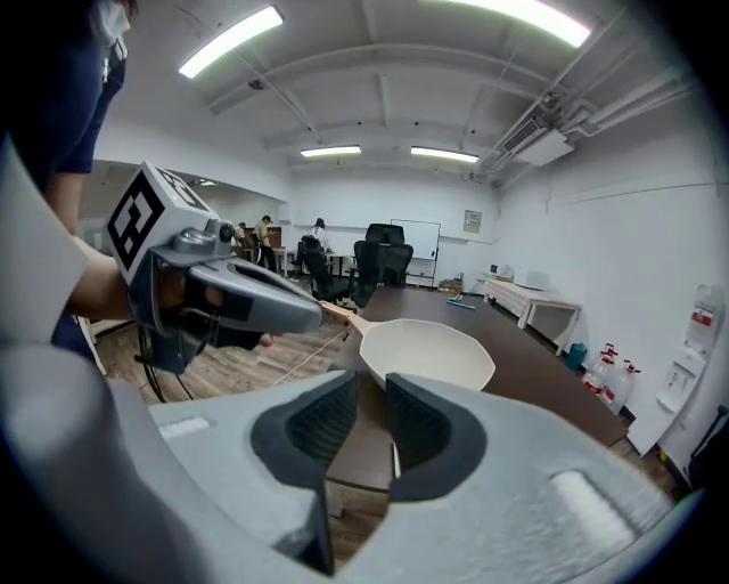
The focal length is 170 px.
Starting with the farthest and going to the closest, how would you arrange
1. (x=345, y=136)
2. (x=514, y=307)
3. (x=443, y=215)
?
1. (x=443, y=215)
2. (x=345, y=136)
3. (x=514, y=307)

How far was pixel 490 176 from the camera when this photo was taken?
3745 millimetres

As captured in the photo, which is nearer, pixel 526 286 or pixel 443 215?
pixel 526 286

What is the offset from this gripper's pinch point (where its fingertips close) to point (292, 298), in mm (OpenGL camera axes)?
(-50, 45, -15)

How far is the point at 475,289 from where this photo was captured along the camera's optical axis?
447.1 centimetres

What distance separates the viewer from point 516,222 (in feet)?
10.73

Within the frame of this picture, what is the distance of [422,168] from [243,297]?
17.332 feet

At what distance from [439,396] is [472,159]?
4218 mm

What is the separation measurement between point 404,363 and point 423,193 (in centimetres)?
489.9

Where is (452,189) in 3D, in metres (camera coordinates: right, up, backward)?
(2.350, 2.710, -4.132)

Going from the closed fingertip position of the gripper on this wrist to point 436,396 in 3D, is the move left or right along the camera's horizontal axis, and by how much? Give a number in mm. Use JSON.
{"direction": "right", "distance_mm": 38}

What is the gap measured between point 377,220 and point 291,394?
4.82m

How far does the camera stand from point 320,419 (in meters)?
0.07

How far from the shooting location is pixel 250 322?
0.10 metres

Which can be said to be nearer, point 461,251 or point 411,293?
point 411,293

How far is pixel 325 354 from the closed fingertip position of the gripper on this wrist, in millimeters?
1738

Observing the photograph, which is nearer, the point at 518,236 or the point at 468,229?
the point at 518,236

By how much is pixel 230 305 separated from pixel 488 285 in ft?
11.05

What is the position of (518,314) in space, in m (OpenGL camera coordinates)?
(1.870, -0.332, -1.724)

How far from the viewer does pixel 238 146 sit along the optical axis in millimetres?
2534

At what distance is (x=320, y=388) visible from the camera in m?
0.08

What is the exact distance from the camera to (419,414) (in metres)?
0.07

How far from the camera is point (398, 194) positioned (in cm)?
430.7

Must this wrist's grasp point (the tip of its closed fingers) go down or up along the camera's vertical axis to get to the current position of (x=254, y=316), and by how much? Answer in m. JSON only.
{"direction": "up", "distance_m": 0.034}

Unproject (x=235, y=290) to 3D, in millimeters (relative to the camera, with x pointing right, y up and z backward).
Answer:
(-84, -2, -93)

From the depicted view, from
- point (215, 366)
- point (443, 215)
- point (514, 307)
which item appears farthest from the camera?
point (443, 215)

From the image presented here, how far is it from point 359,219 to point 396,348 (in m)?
4.58
